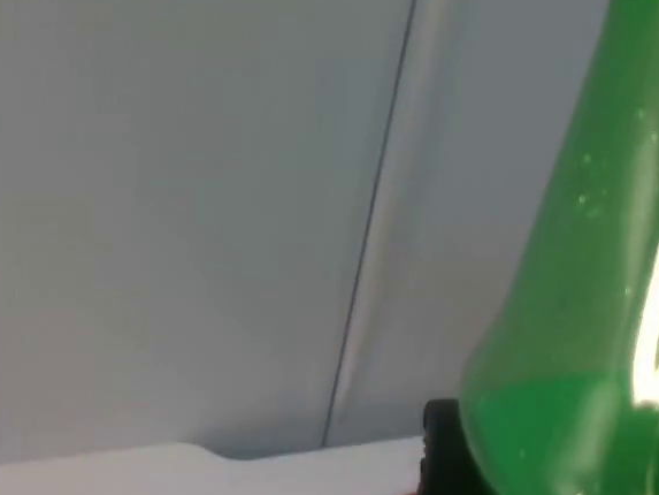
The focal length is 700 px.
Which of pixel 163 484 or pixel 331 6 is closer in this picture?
pixel 331 6

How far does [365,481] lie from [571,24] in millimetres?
388

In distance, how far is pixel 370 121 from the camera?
454 mm

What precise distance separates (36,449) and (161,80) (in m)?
0.320

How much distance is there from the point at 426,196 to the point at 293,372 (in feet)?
0.615

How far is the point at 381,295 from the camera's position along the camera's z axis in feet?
1.820

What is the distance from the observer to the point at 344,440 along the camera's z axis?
25.89 inches

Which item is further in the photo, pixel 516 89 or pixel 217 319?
pixel 217 319

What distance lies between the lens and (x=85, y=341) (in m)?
0.498

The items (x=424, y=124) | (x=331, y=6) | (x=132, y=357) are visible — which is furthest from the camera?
(x=132, y=357)

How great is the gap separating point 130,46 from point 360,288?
0.249 m

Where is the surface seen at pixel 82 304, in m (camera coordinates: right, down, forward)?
(-0.165, 0.038, 0.477)

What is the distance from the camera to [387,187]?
0.489 m

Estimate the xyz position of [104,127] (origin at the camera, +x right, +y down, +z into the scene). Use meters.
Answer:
(-0.128, -0.068, 0.405)

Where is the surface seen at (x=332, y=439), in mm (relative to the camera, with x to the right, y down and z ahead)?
(3, 177, 651)

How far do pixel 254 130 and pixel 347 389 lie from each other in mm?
274

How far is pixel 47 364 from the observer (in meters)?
0.501

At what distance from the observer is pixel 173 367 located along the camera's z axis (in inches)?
21.22

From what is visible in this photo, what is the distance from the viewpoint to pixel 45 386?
20.19 inches

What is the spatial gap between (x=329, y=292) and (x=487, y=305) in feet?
0.491

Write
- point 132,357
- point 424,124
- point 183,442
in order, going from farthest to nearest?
point 183,442
point 132,357
point 424,124

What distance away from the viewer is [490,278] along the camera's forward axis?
1.900ft

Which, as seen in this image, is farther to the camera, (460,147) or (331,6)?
(460,147)
